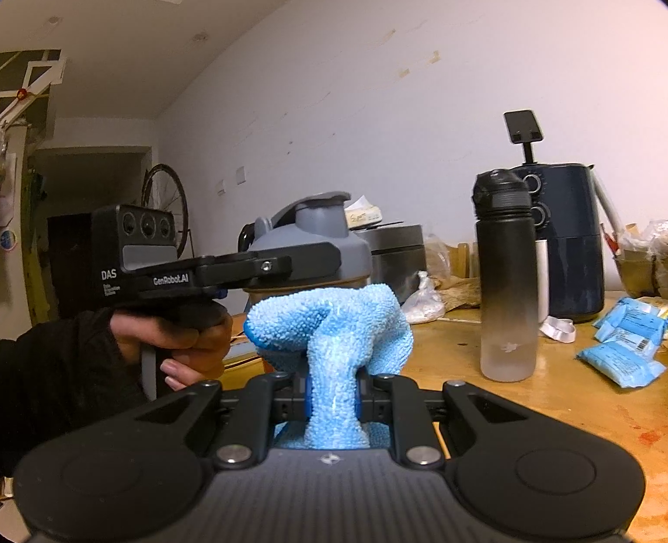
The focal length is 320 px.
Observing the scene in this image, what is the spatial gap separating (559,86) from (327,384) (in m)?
1.12

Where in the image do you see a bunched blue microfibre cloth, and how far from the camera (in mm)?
(330, 324), 110 mm

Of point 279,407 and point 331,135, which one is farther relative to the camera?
point 331,135

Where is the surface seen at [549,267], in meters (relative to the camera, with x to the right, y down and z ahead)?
(0.380, -0.010, 0.479)

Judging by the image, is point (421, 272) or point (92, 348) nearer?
point (92, 348)

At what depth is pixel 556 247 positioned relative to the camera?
0.47 metres

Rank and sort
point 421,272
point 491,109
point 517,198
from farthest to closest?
1. point 491,109
2. point 421,272
3. point 517,198

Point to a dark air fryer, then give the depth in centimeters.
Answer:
[569, 250], 45.9 centimeters

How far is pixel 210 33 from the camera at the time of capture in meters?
1.55

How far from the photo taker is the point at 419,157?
1.07m

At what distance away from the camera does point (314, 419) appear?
9.3 centimetres

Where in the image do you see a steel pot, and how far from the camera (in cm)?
(395, 259), 69.2 cm

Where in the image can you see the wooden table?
[547,407]

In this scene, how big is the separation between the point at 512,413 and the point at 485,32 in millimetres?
1241

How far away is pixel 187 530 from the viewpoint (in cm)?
3.2

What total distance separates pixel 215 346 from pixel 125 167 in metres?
3.43

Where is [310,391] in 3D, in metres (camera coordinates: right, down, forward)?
(-0.007, 0.038, 0.098)

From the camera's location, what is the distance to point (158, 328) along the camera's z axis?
208 millimetres

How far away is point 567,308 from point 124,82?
2.83 meters

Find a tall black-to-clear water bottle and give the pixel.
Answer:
(508, 285)

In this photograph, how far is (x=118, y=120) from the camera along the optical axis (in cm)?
219.8

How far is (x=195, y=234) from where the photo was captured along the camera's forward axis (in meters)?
2.17
